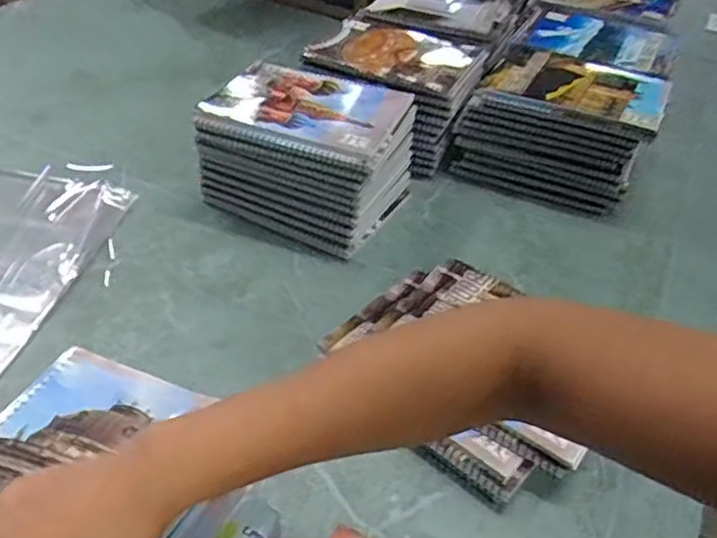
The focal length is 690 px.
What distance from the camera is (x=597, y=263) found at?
774mm

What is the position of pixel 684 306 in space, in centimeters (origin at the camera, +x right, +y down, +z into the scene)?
(36.0, 4.2, 76.1)

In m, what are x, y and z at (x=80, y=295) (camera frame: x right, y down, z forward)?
(-0.270, 0.026, 0.668)

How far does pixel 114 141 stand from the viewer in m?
0.909

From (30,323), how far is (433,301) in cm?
37.6

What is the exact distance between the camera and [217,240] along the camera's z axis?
757 millimetres

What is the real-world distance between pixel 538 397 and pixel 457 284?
319 mm

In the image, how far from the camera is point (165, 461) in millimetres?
328

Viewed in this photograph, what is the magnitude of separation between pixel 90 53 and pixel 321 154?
2.155 feet

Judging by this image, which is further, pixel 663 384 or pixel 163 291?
pixel 163 291

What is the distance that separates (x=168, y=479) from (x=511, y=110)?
2.109 feet

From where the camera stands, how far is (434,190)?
34.10 inches

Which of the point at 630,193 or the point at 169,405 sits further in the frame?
the point at 630,193

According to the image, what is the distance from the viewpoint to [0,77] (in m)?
1.079

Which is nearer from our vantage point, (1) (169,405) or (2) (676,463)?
(2) (676,463)

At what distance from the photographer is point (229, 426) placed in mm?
335

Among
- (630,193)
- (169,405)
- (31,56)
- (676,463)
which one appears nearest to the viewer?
(676,463)

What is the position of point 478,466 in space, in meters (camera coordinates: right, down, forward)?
(0.092, 0.151, 0.526)

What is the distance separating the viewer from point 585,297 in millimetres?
754

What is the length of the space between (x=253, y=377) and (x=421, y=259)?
9.93 inches

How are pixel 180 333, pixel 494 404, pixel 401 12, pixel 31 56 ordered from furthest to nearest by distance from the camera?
pixel 31 56 → pixel 401 12 → pixel 180 333 → pixel 494 404

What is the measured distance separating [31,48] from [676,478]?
118.5 centimetres

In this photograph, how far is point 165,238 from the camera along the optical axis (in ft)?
2.474
